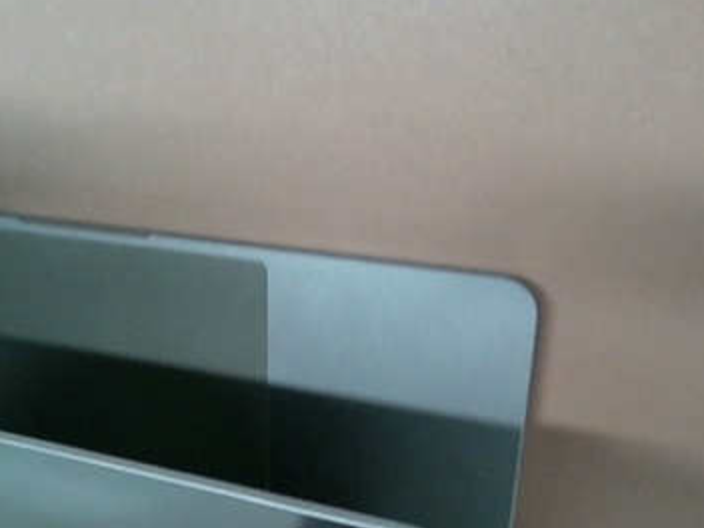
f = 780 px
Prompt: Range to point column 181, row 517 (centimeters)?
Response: 17.2 cm.

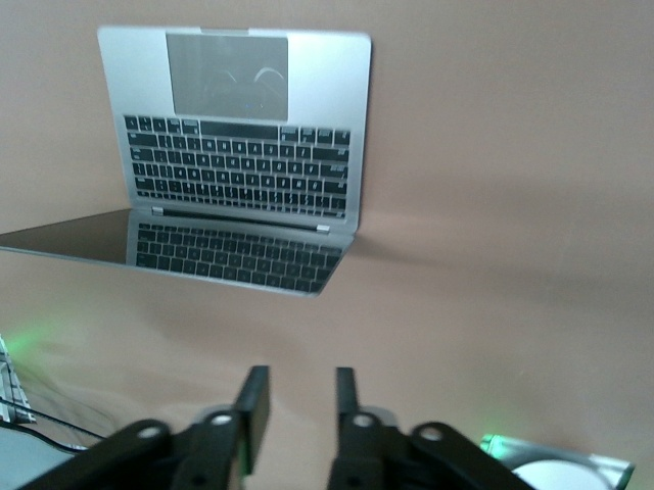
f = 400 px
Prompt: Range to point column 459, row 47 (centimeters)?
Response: 37.8 cm.

